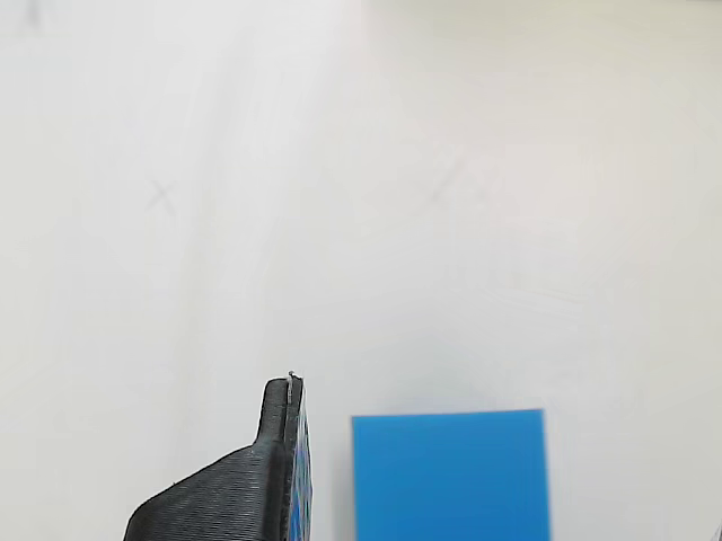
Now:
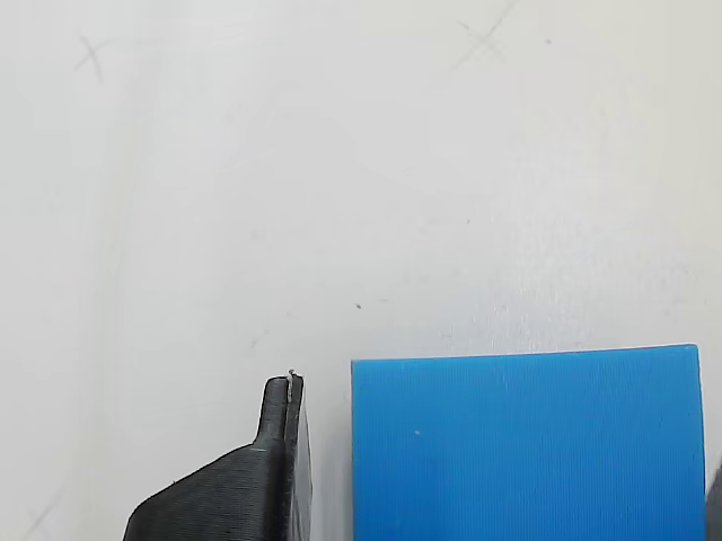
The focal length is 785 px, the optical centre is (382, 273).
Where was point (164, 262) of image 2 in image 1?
[234, 362]
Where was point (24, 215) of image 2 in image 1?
[138, 327]
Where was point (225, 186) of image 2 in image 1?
[271, 317]
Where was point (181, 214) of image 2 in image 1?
[244, 334]
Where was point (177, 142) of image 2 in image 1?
[240, 287]
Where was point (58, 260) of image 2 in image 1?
[164, 358]
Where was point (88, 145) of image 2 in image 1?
[180, 284]
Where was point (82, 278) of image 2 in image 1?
[182, 370]
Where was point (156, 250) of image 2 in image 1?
[229, 355]
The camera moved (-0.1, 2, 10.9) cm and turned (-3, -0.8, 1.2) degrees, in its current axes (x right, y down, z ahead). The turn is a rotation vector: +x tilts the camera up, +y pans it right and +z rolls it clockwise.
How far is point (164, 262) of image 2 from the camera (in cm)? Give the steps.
In image 1: (234, 362)
Lens distortion: too large to triangulate
Depth by eye ~ 15.6 cm
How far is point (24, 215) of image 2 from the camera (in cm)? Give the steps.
In image 1: (138, 327)
Lens distortion: too large to triangulate
Depth by eye ~ 16.0 cm
